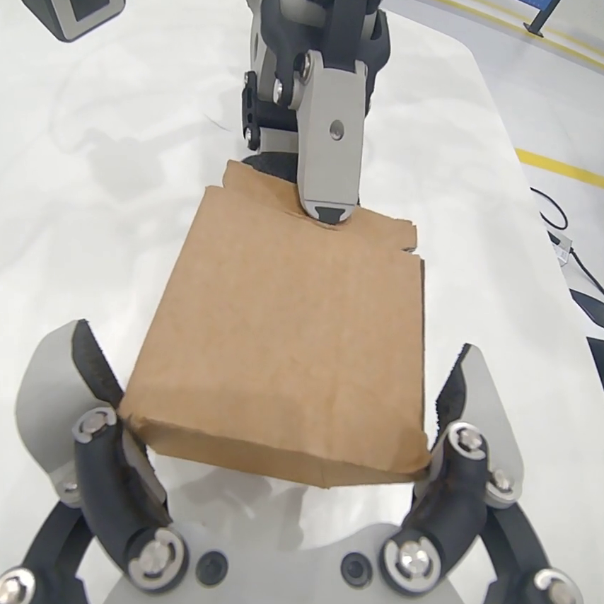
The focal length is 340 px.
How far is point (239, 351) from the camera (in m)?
0.089
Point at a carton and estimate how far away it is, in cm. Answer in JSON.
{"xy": [287, 334], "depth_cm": 9.5}
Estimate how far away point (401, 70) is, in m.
0.363
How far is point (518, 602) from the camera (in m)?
0.061
